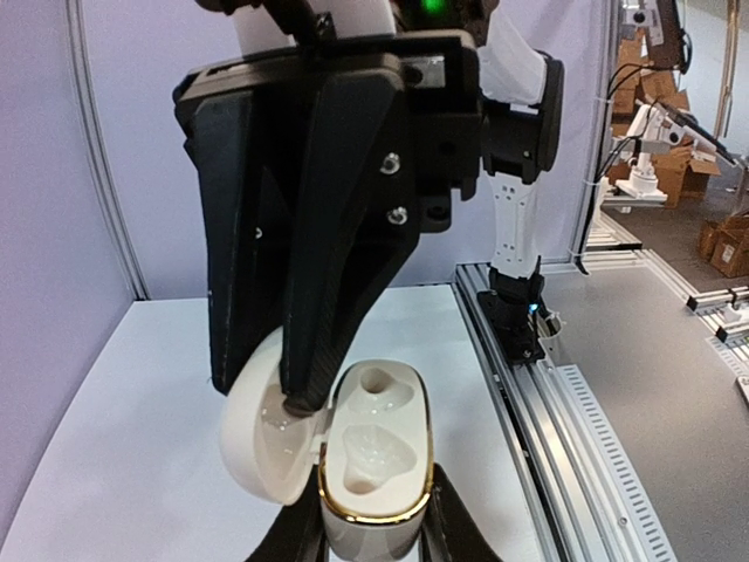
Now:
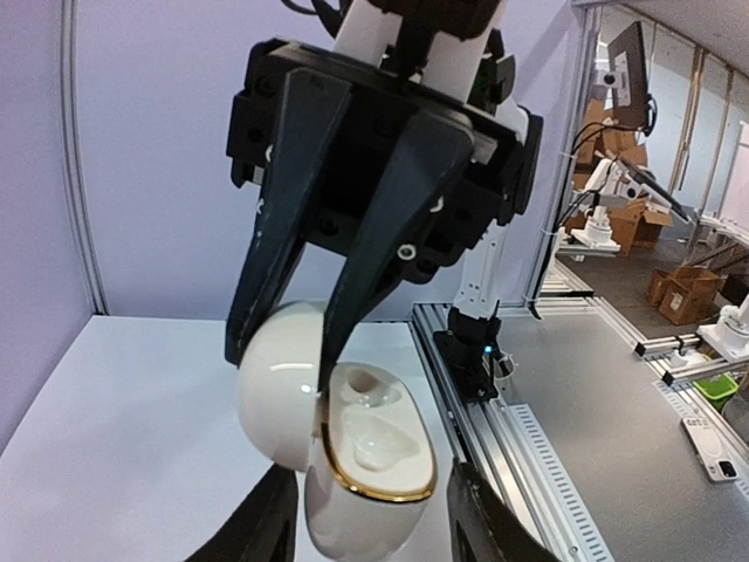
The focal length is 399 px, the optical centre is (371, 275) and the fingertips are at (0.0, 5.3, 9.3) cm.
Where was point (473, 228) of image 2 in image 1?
[469, 156]
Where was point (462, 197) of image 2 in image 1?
[435, 131]
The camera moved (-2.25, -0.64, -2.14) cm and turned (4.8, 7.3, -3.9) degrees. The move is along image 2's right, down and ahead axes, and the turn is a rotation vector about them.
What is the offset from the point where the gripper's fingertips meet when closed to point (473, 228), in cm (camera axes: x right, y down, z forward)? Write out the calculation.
Same point in image 1: (469, 156)
Lens distortion: small
Without the rotation = (469, 156) rotated by (-4.8, -7.3, 3.9) degrees = (421, 199)
Parallax in x = 421 − 473 = -52 px
Pixels from centre = 421 − 371 = 50 px
Depth = (focal length × move right − pixels from centre × move ahead) ÷ parallax = (399 × (-2.25) − 50 × (-2.14)) ÷ (-52) = (-897.75 − (-107)) ÷ (-52) = -790.75 ÷ (-52) = 15.2 cm
Right of the camera = (x − centre x) × depth ÷ focal length = (473 − 371) × 15.2 ÷ 399 = 3.9 cm
Down from the camera = (y − centre y) × depth ÷ focal length = (228 − 275) × 15.2 ÷ 399 = -1.8 cm
From the fingertips = (right, down, depth) − fingertips = (3.9, -1.8, 15.2) − (0.0, 5.3, 9.3) = (3.9, -7.1, 5.9) cm
If I closed now, would that point be between the fingertips? no
